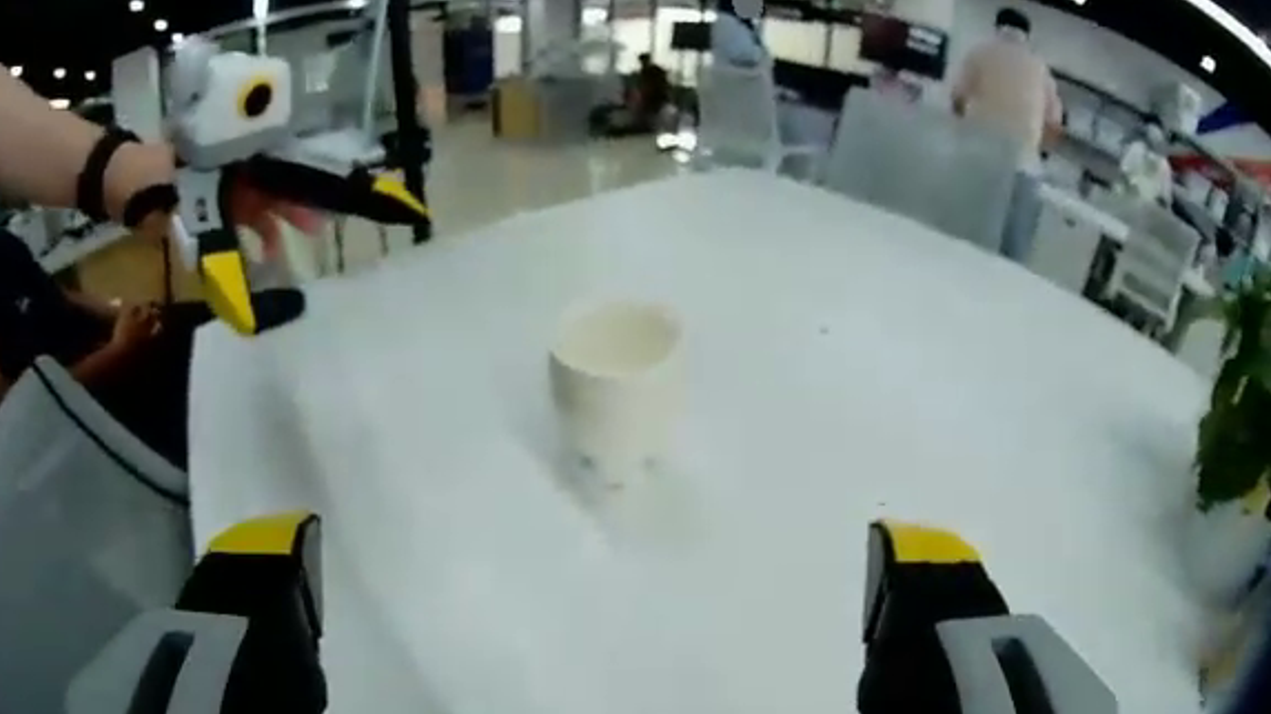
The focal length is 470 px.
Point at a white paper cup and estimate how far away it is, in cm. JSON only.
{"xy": [617, 382], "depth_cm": 22.6}
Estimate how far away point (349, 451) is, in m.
0.31
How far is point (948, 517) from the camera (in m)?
0.24
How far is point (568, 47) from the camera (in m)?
4.80
